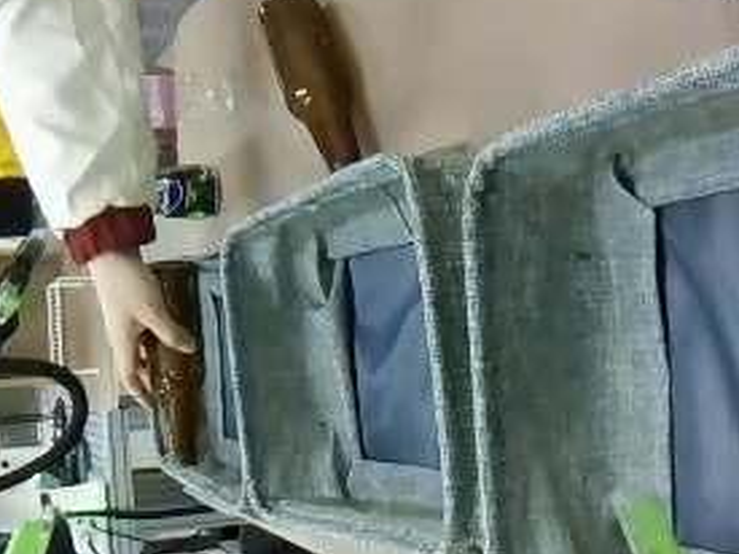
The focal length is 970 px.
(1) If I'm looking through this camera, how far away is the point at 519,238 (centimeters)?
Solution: 45.1 centimeters.
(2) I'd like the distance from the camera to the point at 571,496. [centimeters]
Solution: 45.6 centimeters.
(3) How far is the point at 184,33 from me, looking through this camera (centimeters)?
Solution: 118.0 centimeters.
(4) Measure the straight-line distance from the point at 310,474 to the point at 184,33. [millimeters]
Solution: 662 millimeters.
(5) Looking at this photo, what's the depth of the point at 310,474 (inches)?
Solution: 29.2 inches.
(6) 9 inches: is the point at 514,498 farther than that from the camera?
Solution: Yep.
